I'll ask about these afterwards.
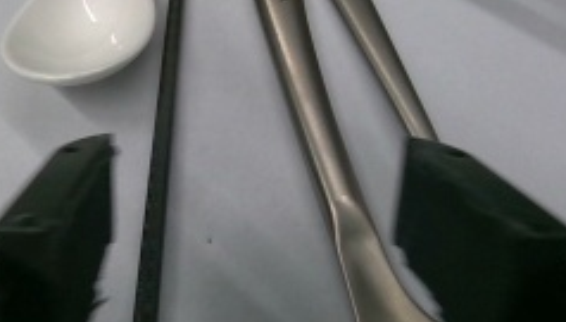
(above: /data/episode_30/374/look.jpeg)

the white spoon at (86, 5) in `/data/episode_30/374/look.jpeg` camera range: 0.147 m
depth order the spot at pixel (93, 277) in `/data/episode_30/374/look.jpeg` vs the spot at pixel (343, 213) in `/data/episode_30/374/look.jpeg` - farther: the spot at pixel (343, 213) in `/data/episode_30/374/look.jpeg`
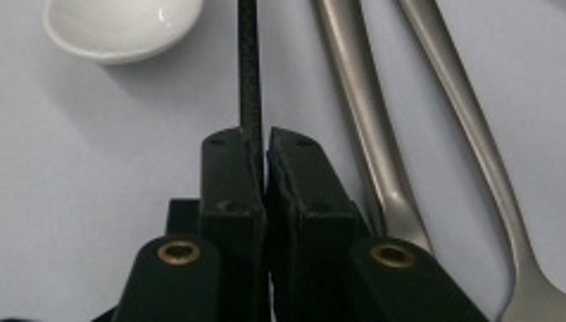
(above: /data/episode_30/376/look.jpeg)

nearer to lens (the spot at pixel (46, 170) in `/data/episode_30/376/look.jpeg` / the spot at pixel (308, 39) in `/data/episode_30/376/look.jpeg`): the spot at pixel (46, 170) in `/data/episode_30/376/look.jpeg`
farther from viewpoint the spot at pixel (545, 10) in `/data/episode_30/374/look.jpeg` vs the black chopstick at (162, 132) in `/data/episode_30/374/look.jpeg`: the spot at pixel (545, 10) in `/data/episode_30/374/look.jpeg`
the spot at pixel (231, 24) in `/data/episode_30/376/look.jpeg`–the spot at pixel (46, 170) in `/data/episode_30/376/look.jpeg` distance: 0.066 m
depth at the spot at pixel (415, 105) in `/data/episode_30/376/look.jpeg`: 0.143 m
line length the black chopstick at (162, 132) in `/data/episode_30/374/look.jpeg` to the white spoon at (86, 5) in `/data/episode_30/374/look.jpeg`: 0.047 m
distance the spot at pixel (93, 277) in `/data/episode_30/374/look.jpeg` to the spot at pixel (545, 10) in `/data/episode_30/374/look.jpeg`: 0.152 m
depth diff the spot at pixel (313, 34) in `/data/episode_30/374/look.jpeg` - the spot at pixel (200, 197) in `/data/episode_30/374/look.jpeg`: 0.025 m
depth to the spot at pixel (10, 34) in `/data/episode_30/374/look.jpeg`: 0.133 m
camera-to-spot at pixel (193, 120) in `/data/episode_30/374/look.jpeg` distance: 0.143 m
